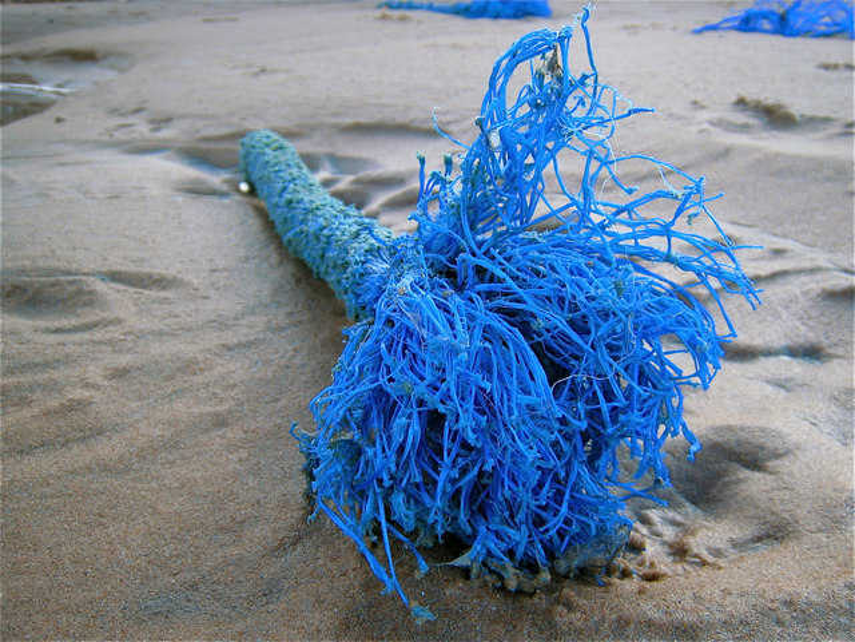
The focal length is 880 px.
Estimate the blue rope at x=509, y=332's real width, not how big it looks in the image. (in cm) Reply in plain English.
In reality, the blue rope at x=509, y=332 is 29.7 cm wide.
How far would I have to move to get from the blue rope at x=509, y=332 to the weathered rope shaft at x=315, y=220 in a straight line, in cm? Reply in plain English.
As the crow flies, the blue rope at x=509, y=332 to the weathered rope shaft at x=315, y=220 is 30.2 cm.
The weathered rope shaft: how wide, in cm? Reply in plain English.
The weathered rope shaft is approximately 6.1 cm in width.
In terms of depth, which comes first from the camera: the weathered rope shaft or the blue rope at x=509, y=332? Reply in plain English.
When the weathered rope shaft and the blue rope at x=509, y=332 are compared by distance to the camera, the closer is the blue rope.
